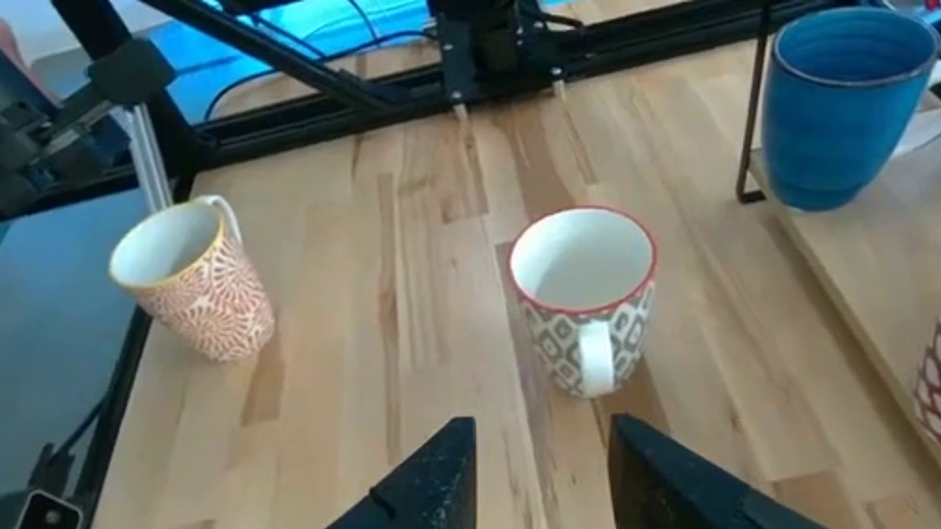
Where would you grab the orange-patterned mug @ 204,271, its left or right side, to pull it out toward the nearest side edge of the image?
Left
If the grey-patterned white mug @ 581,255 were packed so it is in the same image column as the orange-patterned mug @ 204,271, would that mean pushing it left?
Yes
